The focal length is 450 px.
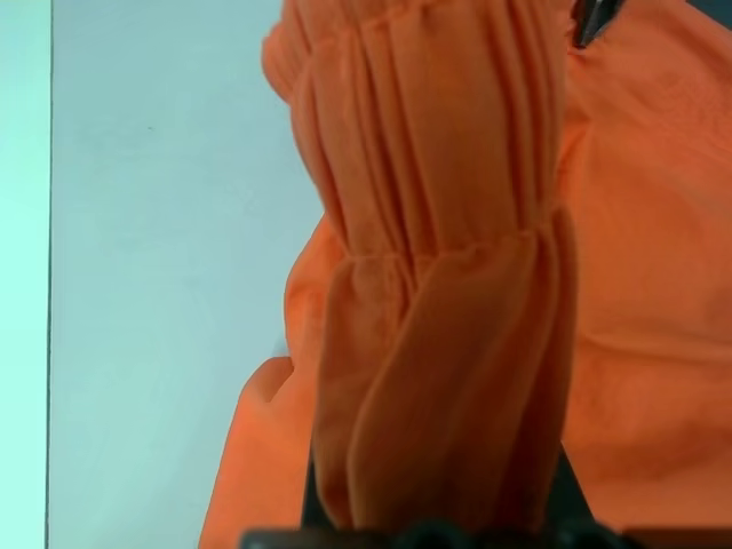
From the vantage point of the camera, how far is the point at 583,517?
0.063 m

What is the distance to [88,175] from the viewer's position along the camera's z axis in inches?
12.40

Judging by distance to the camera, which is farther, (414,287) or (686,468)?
(686,468)

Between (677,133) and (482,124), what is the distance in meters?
0.136

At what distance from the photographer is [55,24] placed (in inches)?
14.96

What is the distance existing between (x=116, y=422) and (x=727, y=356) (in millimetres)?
284

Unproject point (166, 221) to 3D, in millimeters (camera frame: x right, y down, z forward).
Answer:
(-126, -33, 286)

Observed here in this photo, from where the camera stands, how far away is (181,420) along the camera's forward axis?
0.791 feet

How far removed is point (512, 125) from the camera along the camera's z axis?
8.2cm

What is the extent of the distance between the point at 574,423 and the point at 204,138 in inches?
10.71

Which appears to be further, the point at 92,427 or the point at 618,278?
the point at 92,427

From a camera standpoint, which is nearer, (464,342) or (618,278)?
(464,342)

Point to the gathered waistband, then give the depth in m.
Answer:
(458, 149), 0.080 m

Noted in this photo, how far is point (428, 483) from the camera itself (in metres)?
0.073

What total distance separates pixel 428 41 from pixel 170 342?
230mm

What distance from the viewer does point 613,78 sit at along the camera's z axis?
17.6 cm

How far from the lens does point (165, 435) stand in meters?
0.241

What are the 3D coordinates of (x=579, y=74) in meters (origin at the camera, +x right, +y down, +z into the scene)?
(0.084, -0.078, 0.176)
